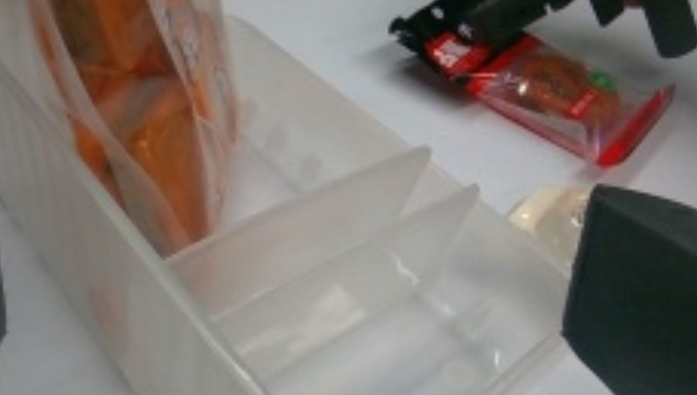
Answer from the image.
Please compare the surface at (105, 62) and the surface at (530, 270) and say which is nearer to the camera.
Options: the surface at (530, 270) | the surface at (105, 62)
the surface at (105, 62)
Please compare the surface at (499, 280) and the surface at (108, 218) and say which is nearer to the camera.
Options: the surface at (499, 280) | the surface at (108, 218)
the surface at (108, 218)
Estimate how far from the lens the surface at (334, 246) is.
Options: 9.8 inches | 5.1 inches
9.8 inches
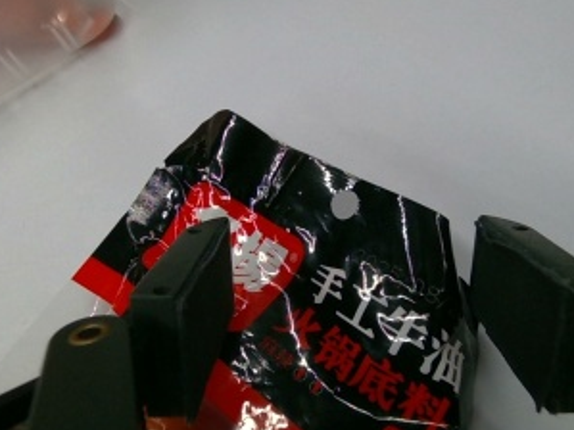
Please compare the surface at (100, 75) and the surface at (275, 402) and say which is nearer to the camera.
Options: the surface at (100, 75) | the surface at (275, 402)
the surface at (275, 402)
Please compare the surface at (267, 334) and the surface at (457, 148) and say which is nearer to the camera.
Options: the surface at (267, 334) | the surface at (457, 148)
the surface at (267, 334)
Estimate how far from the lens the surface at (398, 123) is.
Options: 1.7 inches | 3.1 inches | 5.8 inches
5.8 inches
